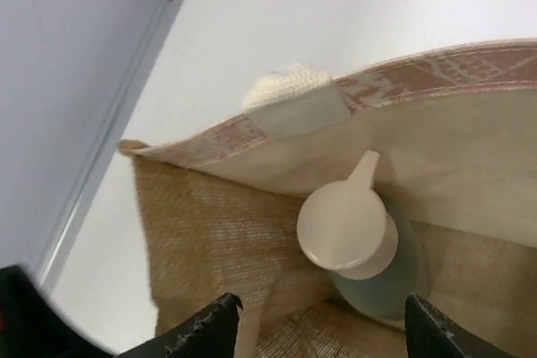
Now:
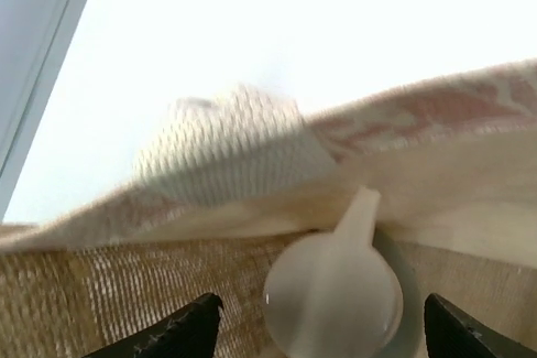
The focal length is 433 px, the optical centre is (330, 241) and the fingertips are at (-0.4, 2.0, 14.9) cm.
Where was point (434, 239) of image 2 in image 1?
[439, 218]
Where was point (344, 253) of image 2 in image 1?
[353, 191]
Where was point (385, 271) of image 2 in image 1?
[378, 206]
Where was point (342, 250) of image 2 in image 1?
[352, 189]
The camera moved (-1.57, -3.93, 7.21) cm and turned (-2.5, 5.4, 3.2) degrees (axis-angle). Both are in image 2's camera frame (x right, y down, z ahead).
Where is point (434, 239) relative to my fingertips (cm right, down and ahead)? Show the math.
Match in image 1: (439, 218)
Lens distortion: small
Corrected for the turn = (439, 218) rotated by (2.5, -5.4, -3.2) degrees = (395, 195)
Parallax in y = 195 − 239 = -44 px
Pixels from centre = 195 − 241 = -46 px
Depth = (focal length × move down − pixels from centre × move ahead) ÷ parallax = (433 × (-3.93) − (-46) × 7.21) ÷ (-44) = (-1701.69 − (-331.66)) ÷ (-44) = -1370.03 ÷ (-44) = 31.1 cm
Right of the camera = (x − centre x) × depth ÷ focal length = (434 − 330) × 31.1 ÷ 433 = 7.5 cm
Down from the camera = (y − centre y) × depth ÷ focal length = (239 − 241) × 31.1 ÷ 433 = -0.1 cm
Offset = (right, down, depth) − fingertips = (7.5, -0.1, 31.1) − (-0.4, 2.0, 14.9) = (7.9, -2.1, 16.2) cm
Between the fingers? no
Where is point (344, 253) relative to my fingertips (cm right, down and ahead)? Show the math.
Match in image 1: (353, 191)
Lens distortion: small
Corrected for the turn = (353, 191) rotated by (2.5, -5.4, -3.2) degrees = (309, 172)
Parallax in y = 172 − 253 = -81 px
Pixels from centre = 172 − 241 = -69 px
Depth = (focal length × move down − pixels from centre × move ahead) ÷ parallax = (433 × (-3.93) − (-69) × 7.21) ÷ (-81) = (-1701.69 − (-497.49)) ÷ (-81) = -1204.2 ÷ (-81) = 14.9 cm
Right of the camera = (x − centre x) × depth ÷ focal length = (344 − 330) × 14.9 ÷ 433 = 0.5 cm
Down from the camera = (y − centre y) × depth ÷ focal length = (253 − 241) × 14.9 ÷ 433 = 0.4 cm
Offset = (right, down, depth) − fingertips = (0.5, 0.4, 14.9) − (-0.4, 2.0, 14.9) = (0.9, -1.6, 0.0) cm
Between the fingers? maybe
